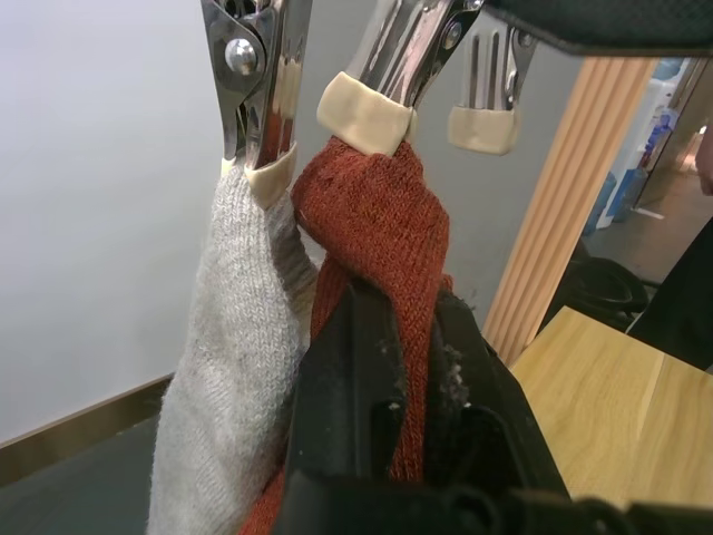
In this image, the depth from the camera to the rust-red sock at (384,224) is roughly 0.079 m.
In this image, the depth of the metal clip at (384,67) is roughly 0.077 m.
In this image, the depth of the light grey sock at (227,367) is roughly 0.084 m.
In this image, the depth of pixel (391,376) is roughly 0.061 m.
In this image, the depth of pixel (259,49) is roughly 0.073 m.
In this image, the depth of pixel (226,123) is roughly 0.079 m.
